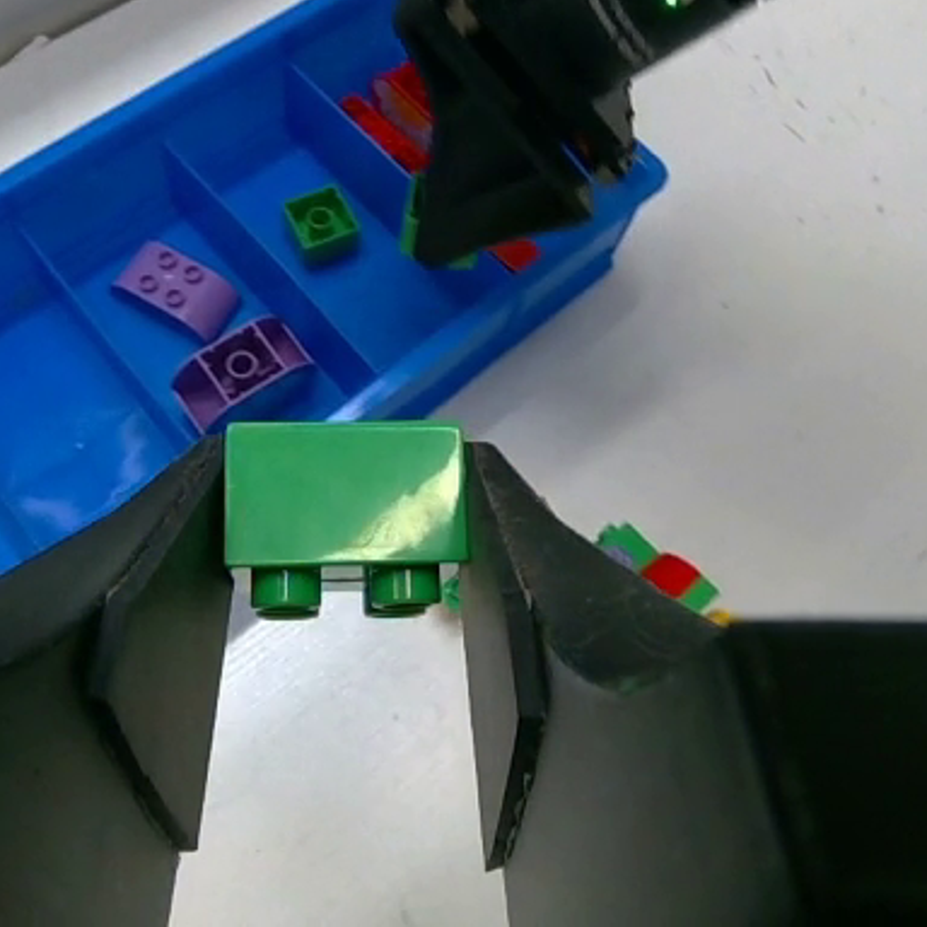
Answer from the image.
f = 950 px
Question: If the blue tray at (18,377) must end up exactly halfway across the photo, which way does it travel, left or right?
Answer: right

Question: Cutting a taut straight cable from the camera to each object, which object, the green lego at (317,493) or the small green studded plastic brick at (322,220), gets the shorter cable?
Answer: the green lego

Question: Would the green lego at (317,493) be cut away before the middle if you cropped the photo bit by bit from its right side?
Answer: no

